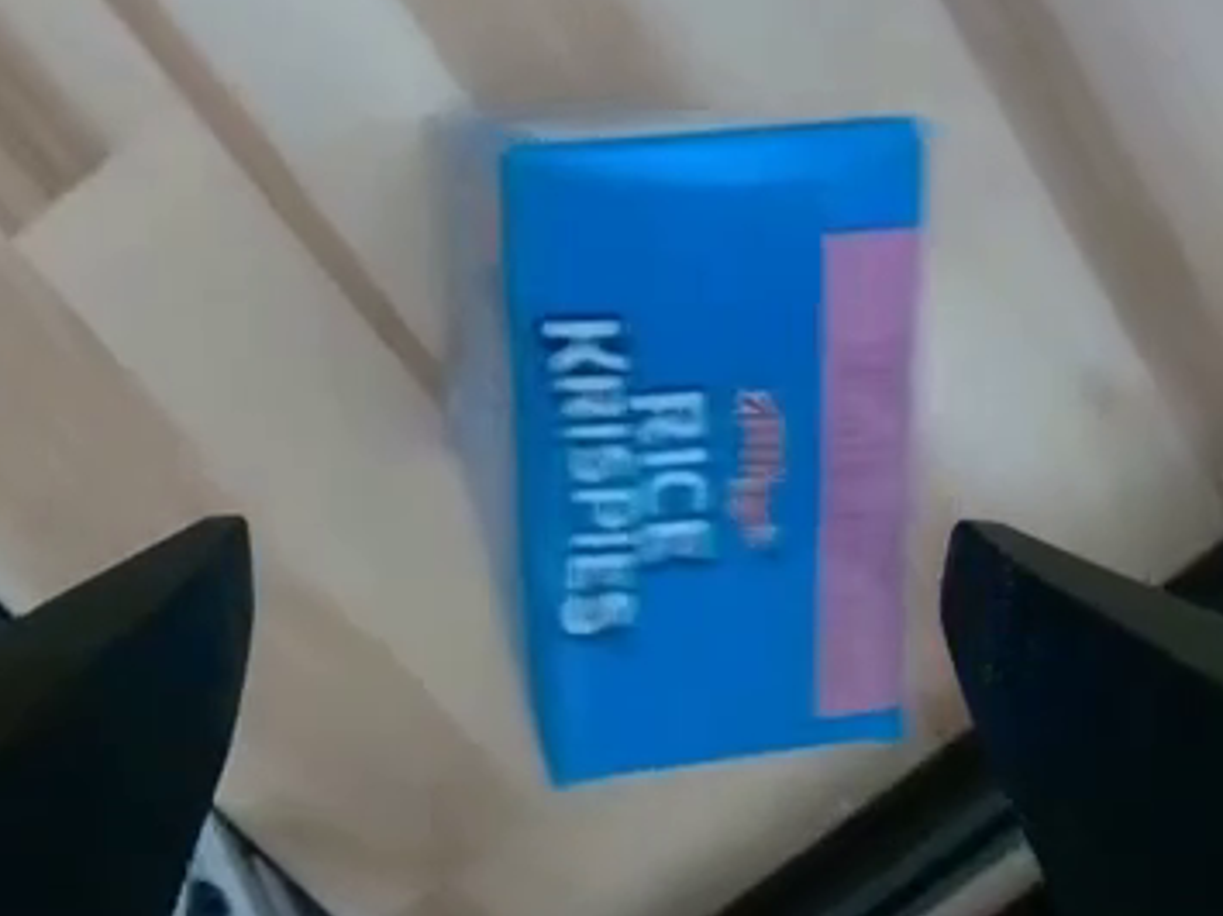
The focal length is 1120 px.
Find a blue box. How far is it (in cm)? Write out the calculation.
Position in the image: (683, 263)
Opposite edges: (685, 132), (685, 762)
Size in the image = 762 − 132 = 630 px
Physical size ≈ 6.4 cm
Distance from the camera = focal length × physical size ÷ size in the image = 1120 × 6.4 ÷ 630 = 11.4 cm
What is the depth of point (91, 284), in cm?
21.9
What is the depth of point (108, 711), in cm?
7.6
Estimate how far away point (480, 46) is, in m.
0.218
